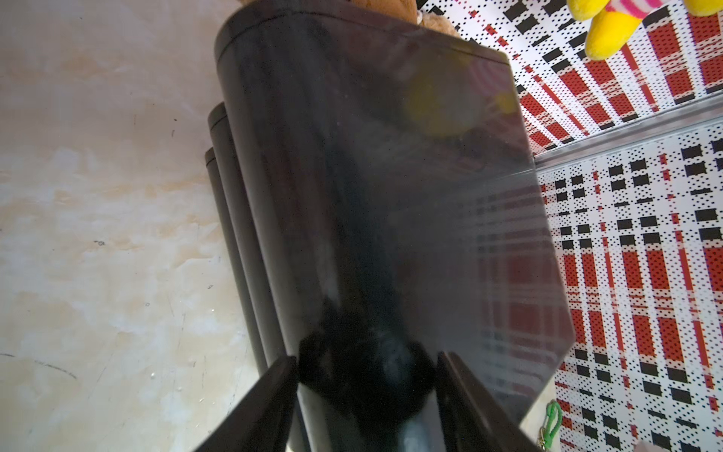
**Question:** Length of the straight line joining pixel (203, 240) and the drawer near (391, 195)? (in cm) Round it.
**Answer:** 19 cm

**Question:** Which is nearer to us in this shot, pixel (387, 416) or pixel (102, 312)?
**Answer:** pixel (387, 416)

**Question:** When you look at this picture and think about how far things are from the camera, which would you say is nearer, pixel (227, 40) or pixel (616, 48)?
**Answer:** pixel (227, 40)

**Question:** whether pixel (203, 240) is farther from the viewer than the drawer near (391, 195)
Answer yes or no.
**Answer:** yes

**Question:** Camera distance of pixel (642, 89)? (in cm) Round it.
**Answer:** 42 cm

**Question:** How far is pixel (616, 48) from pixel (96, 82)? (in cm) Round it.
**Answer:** 45 cm

